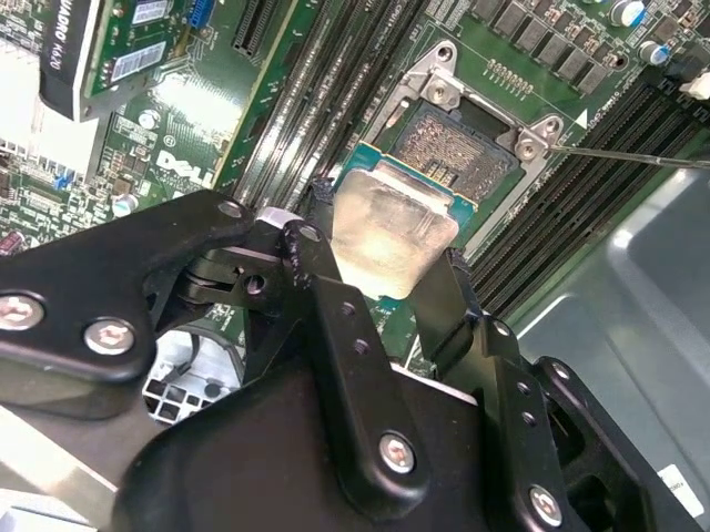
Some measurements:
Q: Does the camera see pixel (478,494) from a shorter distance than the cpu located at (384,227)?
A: yes
